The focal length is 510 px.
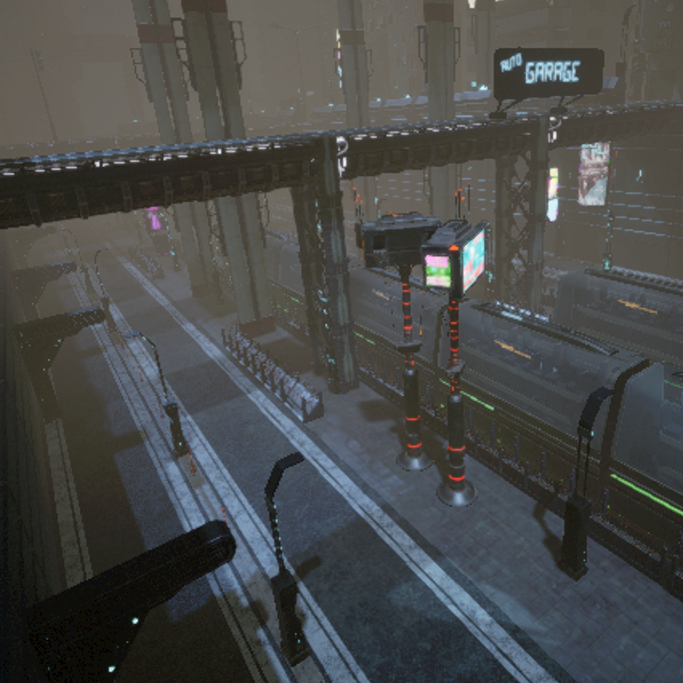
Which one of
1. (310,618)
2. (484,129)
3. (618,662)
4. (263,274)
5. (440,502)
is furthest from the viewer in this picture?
(263,274)

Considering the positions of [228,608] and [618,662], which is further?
[228,608]

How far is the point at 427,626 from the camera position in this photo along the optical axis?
14.0 meters

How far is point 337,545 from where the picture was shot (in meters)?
16.9

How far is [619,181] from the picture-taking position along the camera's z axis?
121 feet

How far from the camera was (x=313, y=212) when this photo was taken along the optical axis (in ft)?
79.6

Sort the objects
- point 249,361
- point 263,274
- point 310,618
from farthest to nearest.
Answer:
point 263,274
point 249,361
point 310,618

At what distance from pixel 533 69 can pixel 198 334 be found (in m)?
25.0

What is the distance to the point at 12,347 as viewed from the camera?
21962 millimetres

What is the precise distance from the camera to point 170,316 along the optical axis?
38.2 metres

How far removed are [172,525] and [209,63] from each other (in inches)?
878

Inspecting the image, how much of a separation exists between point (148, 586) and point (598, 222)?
40194mm

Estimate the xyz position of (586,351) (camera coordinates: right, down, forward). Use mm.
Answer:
(11616, 446, 23491)

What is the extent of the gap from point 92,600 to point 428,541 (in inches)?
392

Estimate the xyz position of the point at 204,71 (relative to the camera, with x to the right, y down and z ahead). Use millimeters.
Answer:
(-7079, -14183, 26513)

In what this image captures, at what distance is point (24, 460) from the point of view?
1550 cm

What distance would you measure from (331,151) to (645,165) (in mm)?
26787

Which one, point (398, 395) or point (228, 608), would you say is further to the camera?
point (398, 395)

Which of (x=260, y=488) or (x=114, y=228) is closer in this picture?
(x=260, y=488)

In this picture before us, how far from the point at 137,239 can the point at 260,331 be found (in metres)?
40.3

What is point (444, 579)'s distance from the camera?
15230 mm

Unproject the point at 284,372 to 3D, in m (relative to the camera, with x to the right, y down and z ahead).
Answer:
(-2.79, 1.49, 26.63)

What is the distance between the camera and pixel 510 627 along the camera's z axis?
1365 cm
